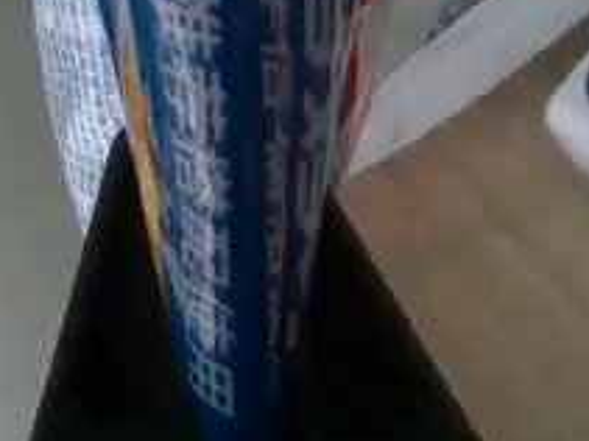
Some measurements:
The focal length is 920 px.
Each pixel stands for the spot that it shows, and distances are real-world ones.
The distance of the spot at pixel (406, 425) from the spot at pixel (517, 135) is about 28 centimeters.
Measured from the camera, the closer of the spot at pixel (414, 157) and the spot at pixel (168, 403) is the spot at pixel (168, 403).
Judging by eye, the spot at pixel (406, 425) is 8 centimeters from the camera.
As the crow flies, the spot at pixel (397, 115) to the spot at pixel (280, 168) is 28 centimeters.
